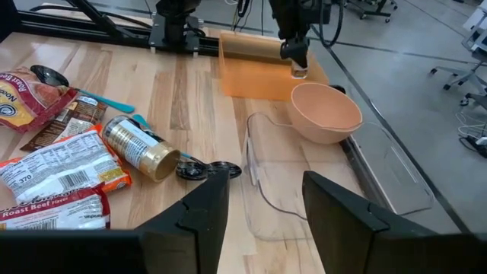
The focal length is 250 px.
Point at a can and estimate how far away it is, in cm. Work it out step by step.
Pixel: (146, 151)
Endpoints: (107, 123), (172, 170)
Size in pixels = sqrt((172 - 107)^2 + (170 - 123)^2) = 80 px
Actual size: about 12.0 cm
Depth = focal length * actual size / size in pixels = 250 * 12.0 / 80 = 37.5 cm
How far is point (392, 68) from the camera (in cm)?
296.9
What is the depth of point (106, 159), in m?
0.357
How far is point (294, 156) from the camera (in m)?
0.485
